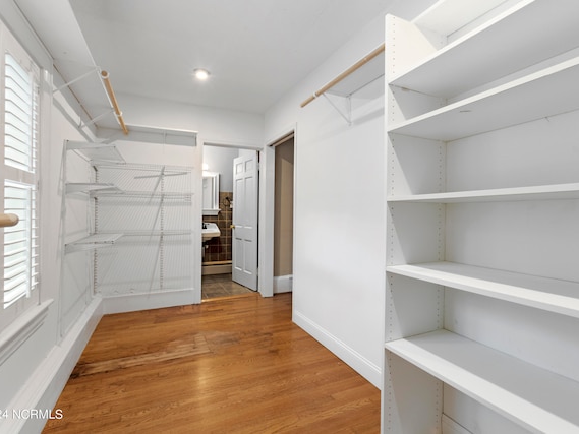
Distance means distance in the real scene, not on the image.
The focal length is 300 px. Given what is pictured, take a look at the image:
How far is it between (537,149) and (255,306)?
3206mm

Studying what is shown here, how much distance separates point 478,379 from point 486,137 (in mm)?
1034

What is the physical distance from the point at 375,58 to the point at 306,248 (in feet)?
6.06

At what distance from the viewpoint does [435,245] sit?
5.07 feet

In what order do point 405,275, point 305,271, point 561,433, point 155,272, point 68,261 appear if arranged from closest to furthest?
point 561,433, point 405,275, point 68,261, point 305,271, point 155,272

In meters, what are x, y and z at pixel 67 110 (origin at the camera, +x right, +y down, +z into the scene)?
(-1.70, -0.82, 2.36)

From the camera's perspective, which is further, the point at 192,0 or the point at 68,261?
the point at 68,261

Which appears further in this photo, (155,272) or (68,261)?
(155,272)

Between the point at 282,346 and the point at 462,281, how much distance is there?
75.1 inches

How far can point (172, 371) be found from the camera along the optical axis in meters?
2.24

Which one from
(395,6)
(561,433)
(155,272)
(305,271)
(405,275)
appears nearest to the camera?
(561,433)

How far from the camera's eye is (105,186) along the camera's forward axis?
2279mm

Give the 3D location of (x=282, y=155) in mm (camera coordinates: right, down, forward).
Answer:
(-98, -883, 4301)

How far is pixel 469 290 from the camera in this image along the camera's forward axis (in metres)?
1.07

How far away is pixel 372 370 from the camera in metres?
2.07

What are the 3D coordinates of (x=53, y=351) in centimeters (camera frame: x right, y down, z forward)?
(-152, 87, 198)

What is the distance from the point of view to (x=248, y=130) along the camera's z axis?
4024mm

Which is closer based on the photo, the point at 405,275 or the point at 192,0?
the point at 405,275

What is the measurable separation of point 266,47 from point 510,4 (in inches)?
68.4

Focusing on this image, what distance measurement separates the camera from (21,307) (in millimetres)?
1565

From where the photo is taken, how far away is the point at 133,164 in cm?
357

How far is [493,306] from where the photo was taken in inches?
52.8

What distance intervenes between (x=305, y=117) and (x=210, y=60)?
1.01 m
